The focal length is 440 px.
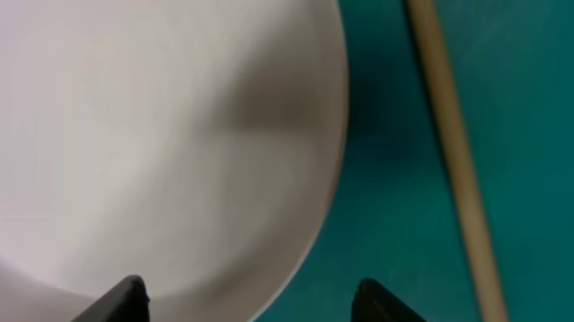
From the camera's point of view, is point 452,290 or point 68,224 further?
point 68,224

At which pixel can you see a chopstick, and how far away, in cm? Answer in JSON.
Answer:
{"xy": [448, 143], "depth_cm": 13.0}

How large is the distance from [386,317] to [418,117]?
0.231 ft

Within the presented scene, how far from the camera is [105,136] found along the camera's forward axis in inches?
5.89

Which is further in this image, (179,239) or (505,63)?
(179,239)

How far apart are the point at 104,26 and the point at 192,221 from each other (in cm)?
7.3

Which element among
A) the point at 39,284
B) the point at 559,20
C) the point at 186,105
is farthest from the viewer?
the point at 39,284

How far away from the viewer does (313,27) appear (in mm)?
130

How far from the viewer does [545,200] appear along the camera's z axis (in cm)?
12.9

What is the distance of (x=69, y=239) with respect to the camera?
160mm

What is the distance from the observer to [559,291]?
13.3 centimetres

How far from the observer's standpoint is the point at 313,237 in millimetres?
140

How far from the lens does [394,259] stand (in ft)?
0.462

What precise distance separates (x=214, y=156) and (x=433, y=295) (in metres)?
0.081

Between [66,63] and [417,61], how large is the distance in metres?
0.117

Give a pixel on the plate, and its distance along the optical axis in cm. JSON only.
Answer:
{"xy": [90, 103], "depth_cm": 14.8}

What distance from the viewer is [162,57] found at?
0.140 m

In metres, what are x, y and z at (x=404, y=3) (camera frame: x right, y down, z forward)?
(0.034, -0.045, 0.127)

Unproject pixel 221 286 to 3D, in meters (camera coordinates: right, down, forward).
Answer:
(-0.022, 0.043, 0.149)
